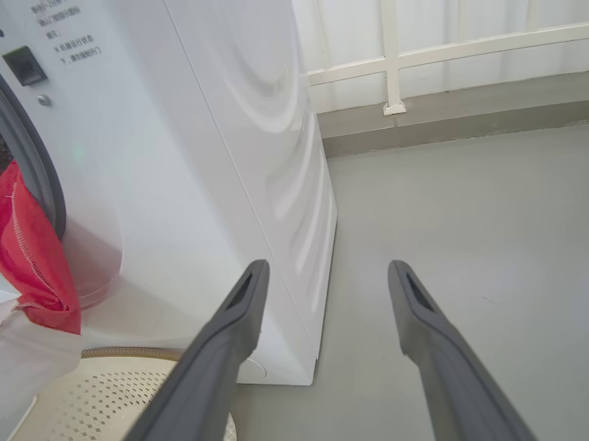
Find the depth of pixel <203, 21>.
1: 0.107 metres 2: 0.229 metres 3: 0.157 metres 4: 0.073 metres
2
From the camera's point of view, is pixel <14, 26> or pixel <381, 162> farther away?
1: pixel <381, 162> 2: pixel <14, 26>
1
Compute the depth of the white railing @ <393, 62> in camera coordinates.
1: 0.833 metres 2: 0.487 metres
1
